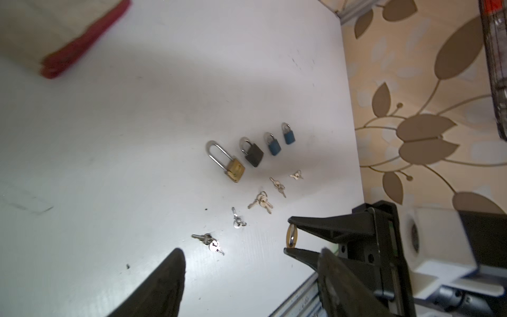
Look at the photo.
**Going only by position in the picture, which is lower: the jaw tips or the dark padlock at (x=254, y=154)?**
the jaw tips

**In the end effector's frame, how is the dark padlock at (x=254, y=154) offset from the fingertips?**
0.2 inches to the right, then 2.0 inches down, then 9.0 inches forward

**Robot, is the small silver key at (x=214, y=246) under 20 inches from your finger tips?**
yes

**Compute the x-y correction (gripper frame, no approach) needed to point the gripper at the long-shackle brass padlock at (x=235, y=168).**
1.1 inches to the left, then 2.3 inches down

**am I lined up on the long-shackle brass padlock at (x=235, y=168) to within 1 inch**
no

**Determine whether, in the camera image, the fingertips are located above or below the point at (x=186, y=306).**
above

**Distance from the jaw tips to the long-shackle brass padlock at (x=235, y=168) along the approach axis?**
7.7 inches

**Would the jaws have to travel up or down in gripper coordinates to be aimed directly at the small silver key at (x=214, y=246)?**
down

